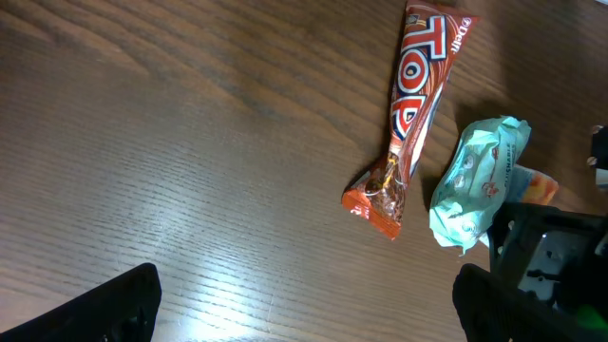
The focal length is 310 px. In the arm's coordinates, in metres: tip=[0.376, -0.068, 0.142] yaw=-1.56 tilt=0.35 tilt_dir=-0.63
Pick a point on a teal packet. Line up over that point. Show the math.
Teal packet: pixel (469, 194)
Going straight down, the gripper lands at: (263, 181)
Error right in the picture ≈ 0.160 m
Error up in the picture ≈ -0.009 m
Picture right, in the arm's axes = (cos(yaw), sin(yaw)) = (cos(-1.56), sin(-1.56)) = (0.011, -1.000)
Picture up, in the arm's axes = (-sin(yaw), cos(yaw)) = (1.000, 0.011)
Move = error right × picture right + error up × picture up = 0.160 × (0.011, -1.000) + (-0.009) × (1.000, 0.011) = (-0.007, -0.160) m
New position = tip + move = (0.376, -0.068) + (-0.007, -0.160) = (0.369, -0.228) m
Length of the move = √((-0.007)² + (-0.160)²) = 0.160 m
Lined up before moving (within 0.02 m)? 0.160 ≥ 0.02, so no
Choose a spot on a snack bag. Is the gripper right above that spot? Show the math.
Snack bag: pixel (438, 27)
Going straight down, the gripper lands at: (263, 181)
Error right in the picture ≈ 0.120 m
Error up in the picture ≈ 0.113 m
Picture right, in the arm's axes = (cos(yaw), sin(yaw)) = (cos(-1.56), sin(-1.56)) = (0.011, -1.000)
Picture up, in the arm's axes = (-sin(yaw), cos(yaw)) = (1.000, 0.011)
Move = error right × picture right + error up × picture up = 0.120 × (0.011, -1.000) + 0.113 × (1.000, 0.011) = (0.114, -0.119) m
New position = tip + move = (0.376, -0.068) + (0.114, -0.119) = (0.490, -0.187) m
Length of the move = √(0.114² + (-0.119)²) = 0.165 m
Lined up (within 0.02 m)? 0.165 ≥ 0.02, so no
